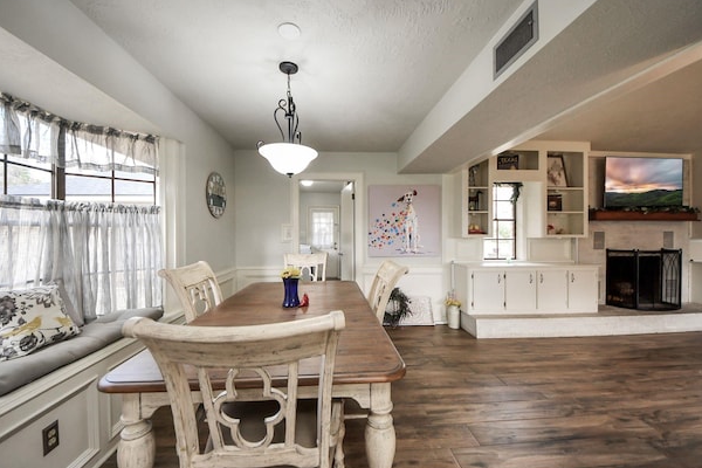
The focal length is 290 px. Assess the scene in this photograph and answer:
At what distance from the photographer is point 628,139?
3716 mm

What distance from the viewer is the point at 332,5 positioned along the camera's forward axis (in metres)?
1.40

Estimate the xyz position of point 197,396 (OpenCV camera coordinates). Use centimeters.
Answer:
(-50, 53, 91)

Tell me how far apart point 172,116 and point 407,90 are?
1879 mm

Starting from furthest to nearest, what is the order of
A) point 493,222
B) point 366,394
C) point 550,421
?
1. point 493,222
2. point 550,421
3. point 366,394

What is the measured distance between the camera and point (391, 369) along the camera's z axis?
94 centimetres

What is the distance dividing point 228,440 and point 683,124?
516cm

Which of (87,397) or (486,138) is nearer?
(87,397)

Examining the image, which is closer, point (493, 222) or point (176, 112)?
point (176, 112)

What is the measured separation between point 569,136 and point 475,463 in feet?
12.5

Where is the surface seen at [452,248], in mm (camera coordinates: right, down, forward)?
(1426, 210, 4037)

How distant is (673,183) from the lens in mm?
4063

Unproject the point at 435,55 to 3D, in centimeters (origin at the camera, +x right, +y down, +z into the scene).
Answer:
(53, -111, 181)

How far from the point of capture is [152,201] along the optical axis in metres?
2.41

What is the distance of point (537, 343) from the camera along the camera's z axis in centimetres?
320

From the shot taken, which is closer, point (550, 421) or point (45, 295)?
point (45, 295)

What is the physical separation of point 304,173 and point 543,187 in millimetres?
3152

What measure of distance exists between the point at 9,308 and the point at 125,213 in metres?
0.94

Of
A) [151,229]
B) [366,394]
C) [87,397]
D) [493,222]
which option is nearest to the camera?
[366,394]

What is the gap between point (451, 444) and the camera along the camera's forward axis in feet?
5.41

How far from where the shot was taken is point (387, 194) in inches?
158

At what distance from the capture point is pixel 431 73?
2006mm

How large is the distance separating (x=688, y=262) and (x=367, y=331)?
5747mm
